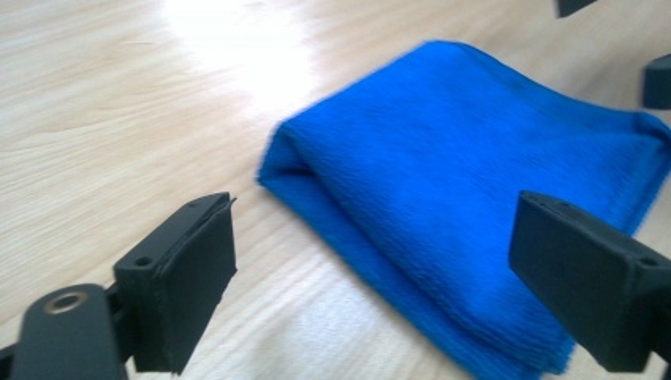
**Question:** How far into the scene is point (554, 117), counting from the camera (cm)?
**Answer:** 18.8 centimeters.

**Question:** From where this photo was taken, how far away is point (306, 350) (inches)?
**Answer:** 5.0 inches.

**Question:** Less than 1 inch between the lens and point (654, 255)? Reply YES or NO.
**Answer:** NO.

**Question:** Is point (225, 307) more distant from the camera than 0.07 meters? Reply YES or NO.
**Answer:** YES.

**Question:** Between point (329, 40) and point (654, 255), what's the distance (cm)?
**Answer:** 24.1 centimeters.

